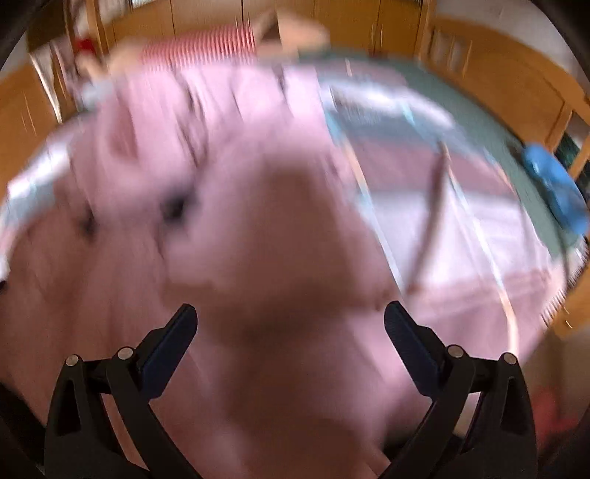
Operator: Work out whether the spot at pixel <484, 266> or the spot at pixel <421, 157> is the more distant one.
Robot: the spot at pixel <421, 157>
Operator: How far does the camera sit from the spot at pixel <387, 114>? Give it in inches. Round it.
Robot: approx. 15 inches
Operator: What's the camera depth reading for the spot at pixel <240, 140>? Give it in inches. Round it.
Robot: approx. 10 inches
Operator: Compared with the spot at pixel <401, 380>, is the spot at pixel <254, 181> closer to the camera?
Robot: no
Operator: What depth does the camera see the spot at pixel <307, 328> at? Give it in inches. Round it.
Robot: approx. 6 inches
